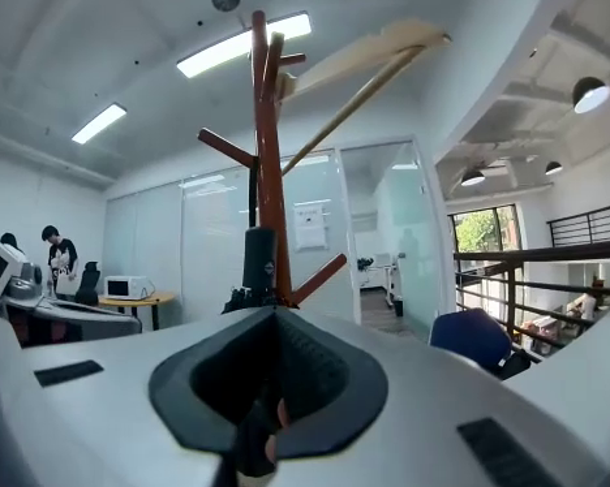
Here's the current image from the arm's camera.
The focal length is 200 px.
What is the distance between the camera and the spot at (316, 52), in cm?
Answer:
Roughly 175.1 cm.
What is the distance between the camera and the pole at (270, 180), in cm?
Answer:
Roughly 23.2 cm.
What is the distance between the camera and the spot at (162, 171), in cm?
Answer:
Roughly 248.7 cm.
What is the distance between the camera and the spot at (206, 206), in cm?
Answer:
Roughly 234.1 cm.
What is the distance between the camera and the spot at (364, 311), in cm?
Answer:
Roughly 368.4 cm.
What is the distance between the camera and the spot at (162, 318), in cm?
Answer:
Roughly 239.1 cm.
